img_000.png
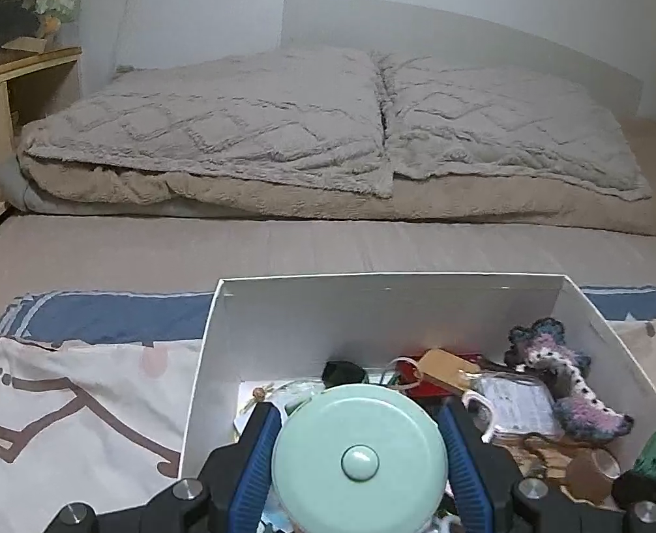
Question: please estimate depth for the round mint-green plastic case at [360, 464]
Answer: 9.4 centimetres.

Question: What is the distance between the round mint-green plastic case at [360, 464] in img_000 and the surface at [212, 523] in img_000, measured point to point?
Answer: 4.2 centimetres.

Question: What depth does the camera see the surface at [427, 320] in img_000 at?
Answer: 33.5 centimetres.

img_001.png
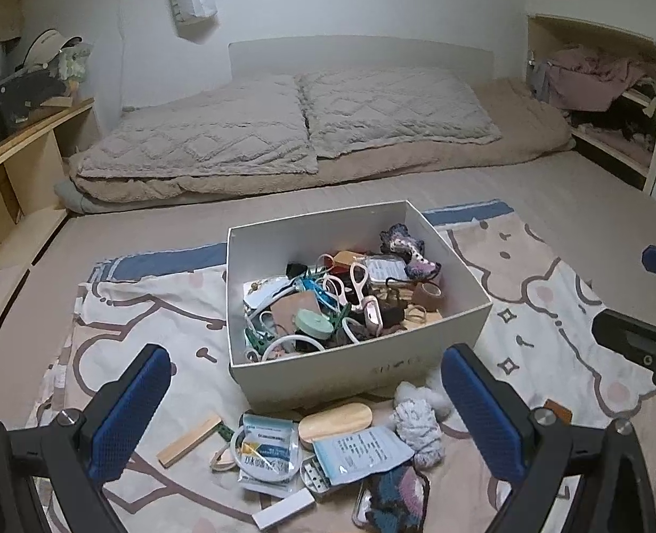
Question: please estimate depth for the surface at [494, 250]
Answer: 60.1 centimetres.

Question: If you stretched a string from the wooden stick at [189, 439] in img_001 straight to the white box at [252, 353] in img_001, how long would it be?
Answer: 13.7 centimetres.

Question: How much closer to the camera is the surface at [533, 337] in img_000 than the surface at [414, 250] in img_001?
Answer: 18.4 centimetres.

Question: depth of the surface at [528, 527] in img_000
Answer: 5.9 centimetres.

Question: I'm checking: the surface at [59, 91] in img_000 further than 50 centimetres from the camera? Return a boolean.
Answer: True

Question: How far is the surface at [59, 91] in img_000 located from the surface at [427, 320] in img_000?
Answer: 112.8 centimetres.

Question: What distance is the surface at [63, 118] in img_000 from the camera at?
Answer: 61.5 centimetres.

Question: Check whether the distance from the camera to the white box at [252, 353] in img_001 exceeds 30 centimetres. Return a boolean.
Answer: True

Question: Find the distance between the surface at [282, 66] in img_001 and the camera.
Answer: 102.2 centimetres.

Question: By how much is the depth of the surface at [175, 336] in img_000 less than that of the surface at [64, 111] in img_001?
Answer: 31.6 centimetres.

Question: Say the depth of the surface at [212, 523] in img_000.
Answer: 6.6 centimetres.

